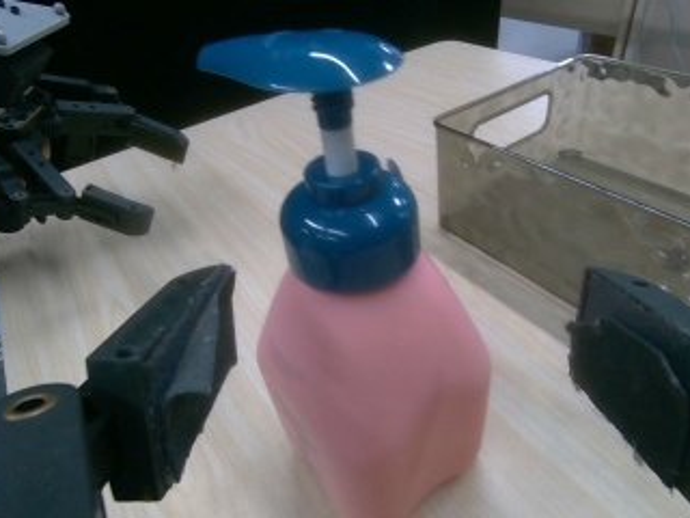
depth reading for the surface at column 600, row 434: 0.198 m
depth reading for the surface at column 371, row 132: 0.447 m
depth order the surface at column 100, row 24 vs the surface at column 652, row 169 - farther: The surface at column 100, row 24
